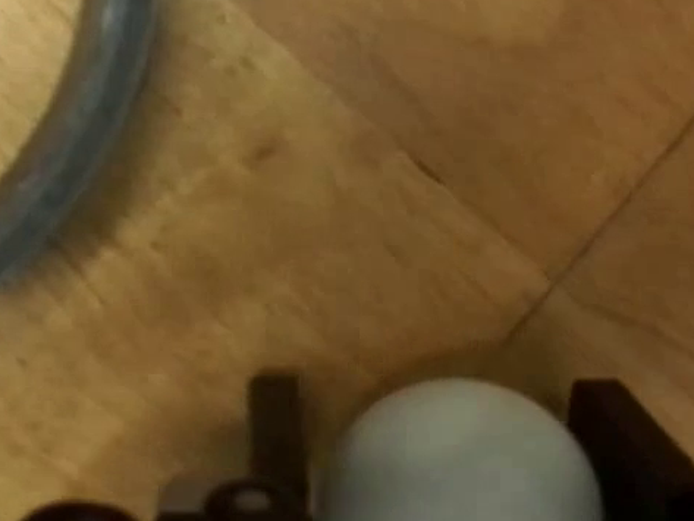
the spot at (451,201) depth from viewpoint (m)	0.171
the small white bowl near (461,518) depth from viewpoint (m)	0.149
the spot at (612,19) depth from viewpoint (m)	0.173
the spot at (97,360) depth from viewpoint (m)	0.163
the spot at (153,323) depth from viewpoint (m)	0.164
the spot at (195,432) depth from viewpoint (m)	0.168
